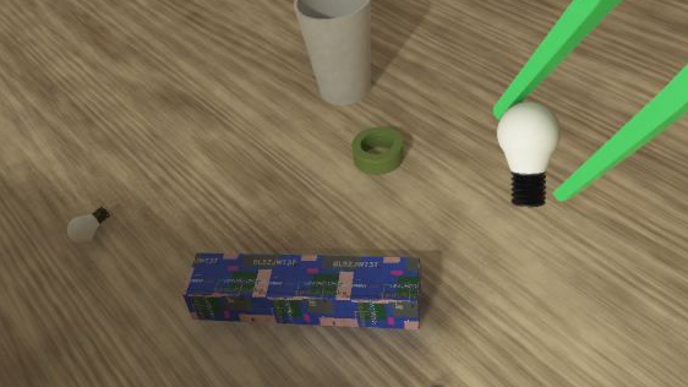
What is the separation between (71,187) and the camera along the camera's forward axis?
816 millimetres

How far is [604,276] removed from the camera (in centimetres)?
65.9

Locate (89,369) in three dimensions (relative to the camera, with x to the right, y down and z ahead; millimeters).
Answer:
(-209, 145, 647)

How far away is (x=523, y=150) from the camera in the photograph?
32.0 centimetres

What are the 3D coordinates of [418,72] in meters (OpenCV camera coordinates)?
(0.081, -0.133, 0.885)

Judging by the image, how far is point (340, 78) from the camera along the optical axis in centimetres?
83.2

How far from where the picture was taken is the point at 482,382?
0.601m

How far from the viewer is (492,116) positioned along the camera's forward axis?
0.816m

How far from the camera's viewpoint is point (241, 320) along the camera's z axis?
0.663 m

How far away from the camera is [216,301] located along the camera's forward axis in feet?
2.130

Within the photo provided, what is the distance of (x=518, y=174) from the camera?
1.077 feet

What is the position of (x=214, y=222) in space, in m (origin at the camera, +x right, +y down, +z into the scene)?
(-0.123, 0.027, 0.754)
